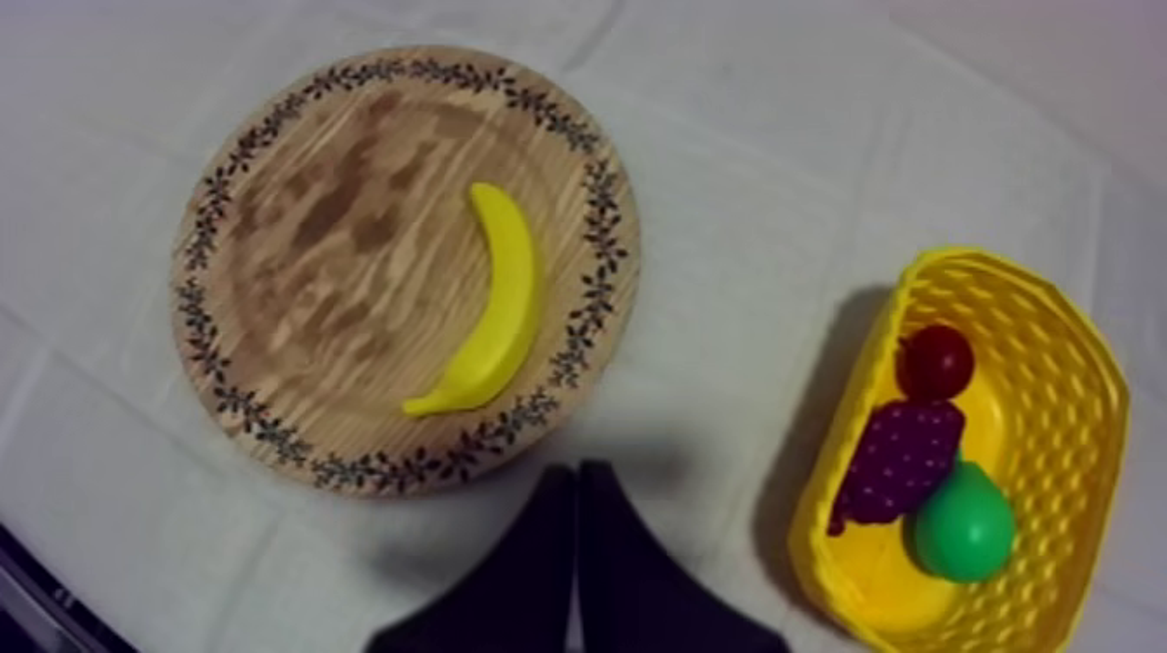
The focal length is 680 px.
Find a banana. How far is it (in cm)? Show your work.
Position in the image: (488, 358)
Edge pixels: (457, 408), (519, 209)
Span in pixels = sqrt((519 - 457)**2 + (408 - 209)**2) = 208 px
True span ~ 11.7 cm
Depth = focal length * true span / span in pixels = 680 * 11.7 / 208 = 38.2 cm
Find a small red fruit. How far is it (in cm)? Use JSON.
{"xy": [938, 363], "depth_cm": 36.8}
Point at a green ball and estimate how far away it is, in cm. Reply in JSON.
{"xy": [966, 528], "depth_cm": 32.8}
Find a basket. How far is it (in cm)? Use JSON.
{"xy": [1042, 402], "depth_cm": 36.9}
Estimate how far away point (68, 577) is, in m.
0.32
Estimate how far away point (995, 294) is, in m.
0.34
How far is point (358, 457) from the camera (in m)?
0.35
